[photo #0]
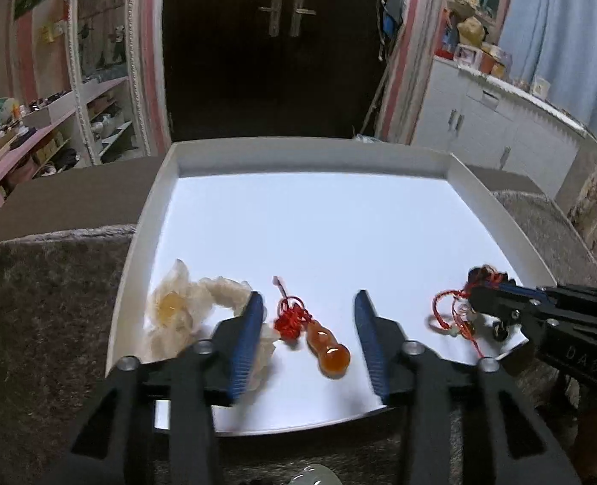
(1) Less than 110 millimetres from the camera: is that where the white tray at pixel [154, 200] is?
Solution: Nope
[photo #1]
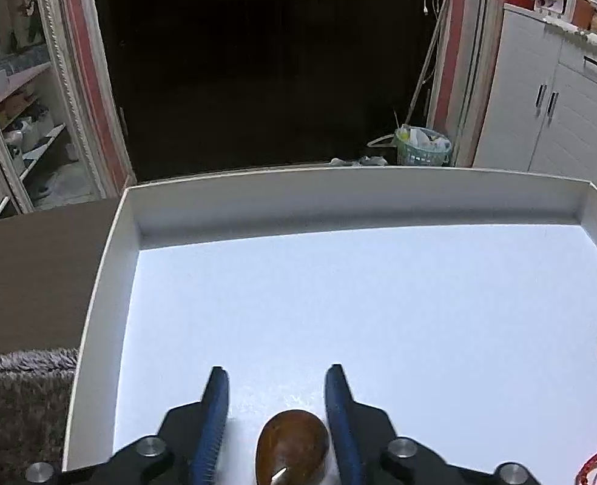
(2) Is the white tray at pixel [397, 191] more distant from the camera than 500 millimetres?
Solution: Nope
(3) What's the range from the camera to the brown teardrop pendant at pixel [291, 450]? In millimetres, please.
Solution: 109
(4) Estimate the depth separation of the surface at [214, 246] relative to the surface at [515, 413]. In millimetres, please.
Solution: 69
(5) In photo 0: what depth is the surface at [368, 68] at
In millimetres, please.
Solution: 1400
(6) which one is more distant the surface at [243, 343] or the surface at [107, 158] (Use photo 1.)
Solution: surface at [107, 158]
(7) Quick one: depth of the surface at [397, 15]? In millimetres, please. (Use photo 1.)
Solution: 1385
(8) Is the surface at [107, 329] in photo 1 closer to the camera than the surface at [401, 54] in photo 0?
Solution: Yep
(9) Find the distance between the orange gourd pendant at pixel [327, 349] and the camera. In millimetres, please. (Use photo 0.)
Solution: 138
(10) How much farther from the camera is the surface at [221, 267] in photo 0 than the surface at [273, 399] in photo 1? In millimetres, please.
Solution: 40
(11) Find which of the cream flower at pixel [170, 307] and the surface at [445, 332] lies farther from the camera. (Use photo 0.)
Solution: surface at [445, 332]
